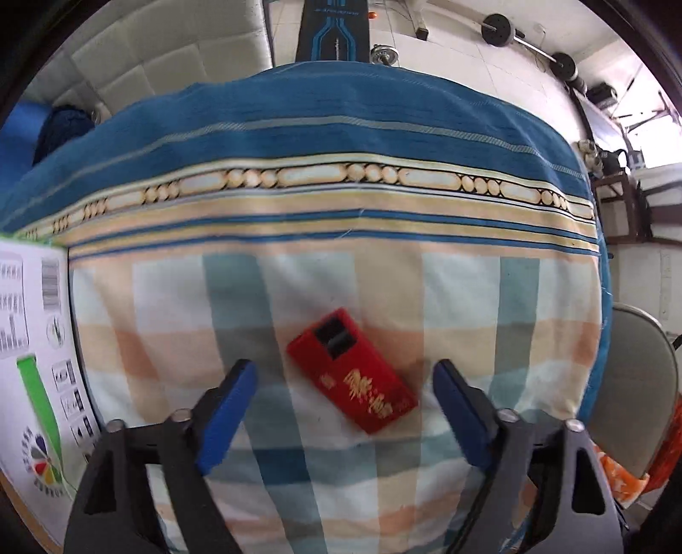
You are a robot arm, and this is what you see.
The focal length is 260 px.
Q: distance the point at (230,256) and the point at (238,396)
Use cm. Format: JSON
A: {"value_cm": 5.6}
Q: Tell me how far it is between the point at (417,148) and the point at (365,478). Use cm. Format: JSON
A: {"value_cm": 17.3}
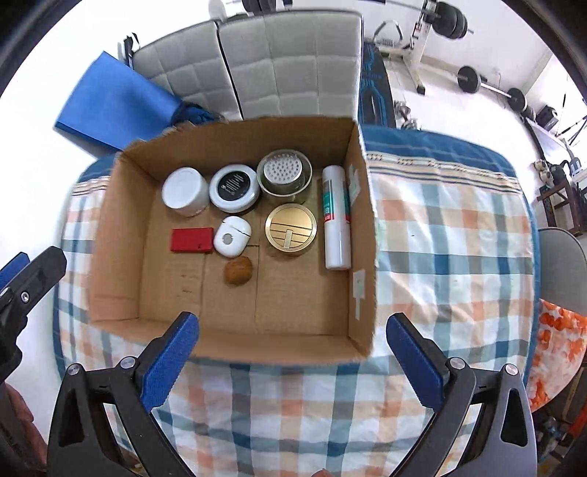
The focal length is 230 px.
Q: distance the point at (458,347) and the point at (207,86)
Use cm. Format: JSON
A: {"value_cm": 101.0}
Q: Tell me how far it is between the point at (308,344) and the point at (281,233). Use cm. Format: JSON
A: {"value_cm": 13.4}
